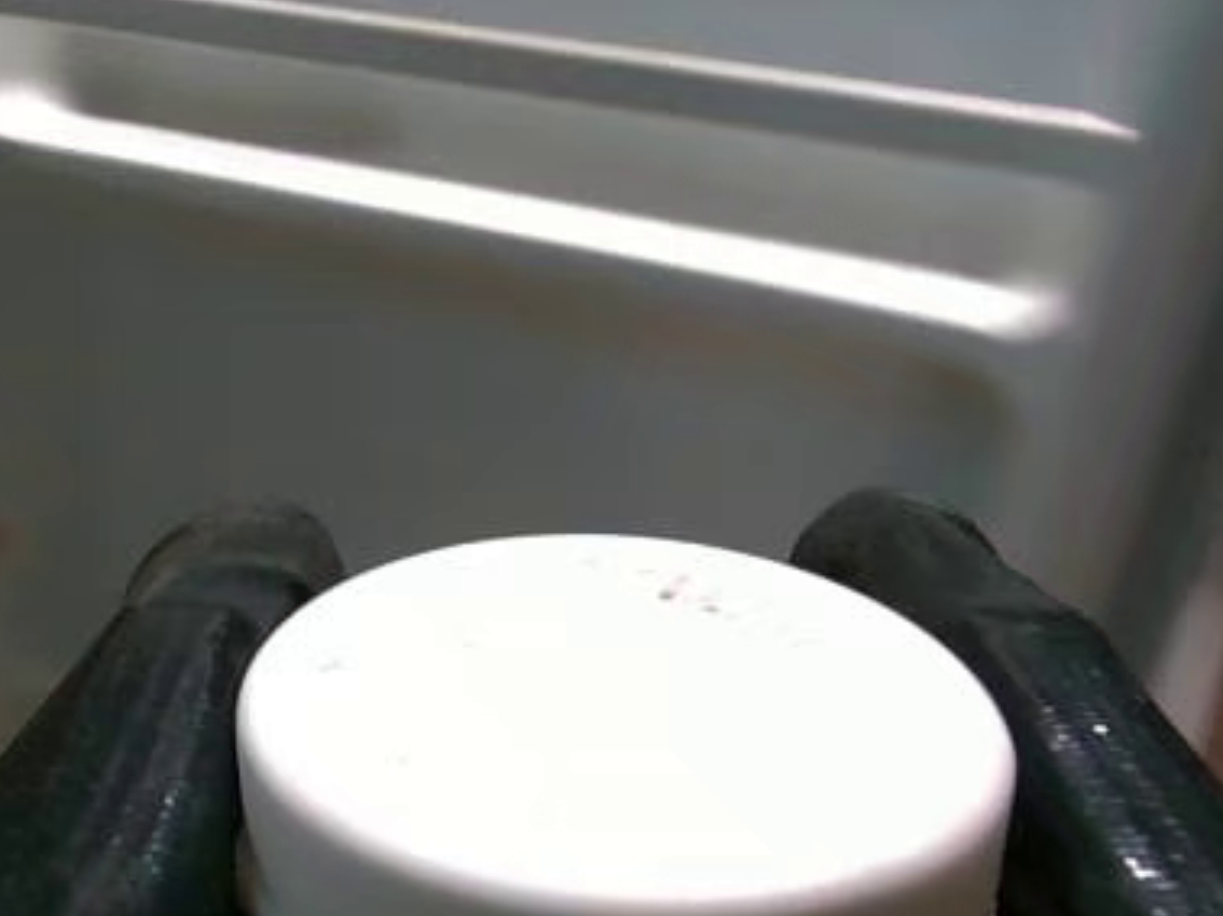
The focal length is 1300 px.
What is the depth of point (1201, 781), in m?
0.06
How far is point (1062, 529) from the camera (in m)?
0.31
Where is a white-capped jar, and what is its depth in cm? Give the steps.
Location: (626, 823)
Edges: (250, 901), (991, 901)
Size in the image = 991 - 250 = 741 px
Real size ≈ 3.4 cm
Depth = focal length · real size / size in the image = 1300 · 3.4 / 741 = 6.0 cm
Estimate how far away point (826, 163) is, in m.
0.33
